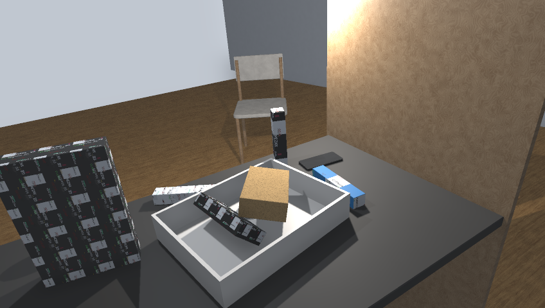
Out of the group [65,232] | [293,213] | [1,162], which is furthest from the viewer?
[293,213]

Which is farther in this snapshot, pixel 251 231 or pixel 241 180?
pixel 241 180

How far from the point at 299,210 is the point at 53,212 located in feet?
1.877

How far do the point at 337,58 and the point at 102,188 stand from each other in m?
0.873

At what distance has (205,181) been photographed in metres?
1.111

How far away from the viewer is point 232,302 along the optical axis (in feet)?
2.217

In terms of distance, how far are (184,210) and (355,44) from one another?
0.750 meters

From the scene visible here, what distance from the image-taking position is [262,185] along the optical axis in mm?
857

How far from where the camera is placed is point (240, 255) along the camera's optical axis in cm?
79.1

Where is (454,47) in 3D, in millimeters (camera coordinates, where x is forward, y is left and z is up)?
(840, -448, 263)

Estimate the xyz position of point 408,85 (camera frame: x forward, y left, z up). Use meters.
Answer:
(0.985, -0.394, 0.200)

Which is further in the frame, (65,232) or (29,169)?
(65,232)

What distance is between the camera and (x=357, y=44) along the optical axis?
1.109 metres

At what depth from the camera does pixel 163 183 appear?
2762 mm

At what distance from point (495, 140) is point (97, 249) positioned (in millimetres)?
957

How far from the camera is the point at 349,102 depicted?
1.220m

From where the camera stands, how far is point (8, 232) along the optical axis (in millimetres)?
2306
